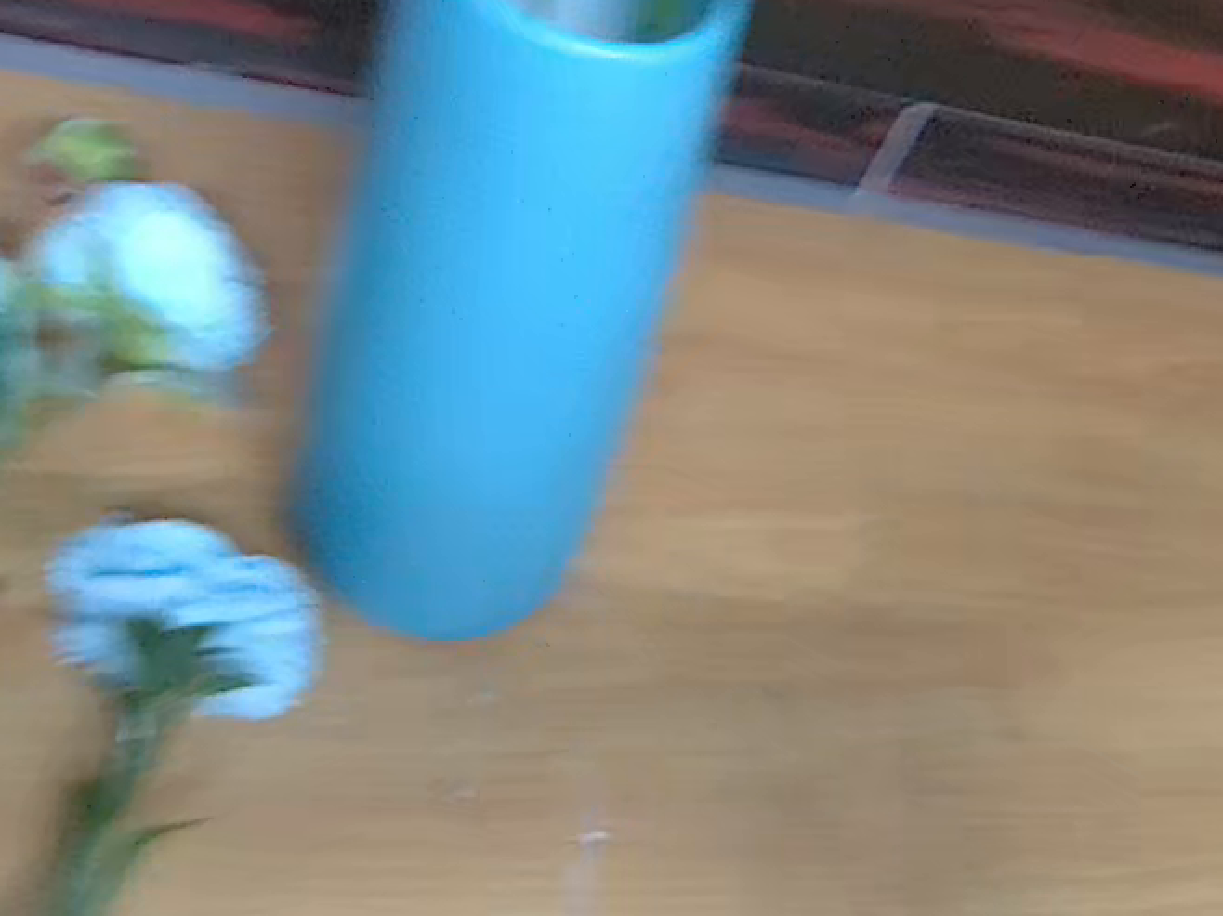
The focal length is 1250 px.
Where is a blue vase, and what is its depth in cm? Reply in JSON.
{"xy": [536, 119], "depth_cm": 26.4}
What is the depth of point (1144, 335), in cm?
61.7
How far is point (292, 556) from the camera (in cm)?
40.0
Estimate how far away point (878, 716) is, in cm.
44.2
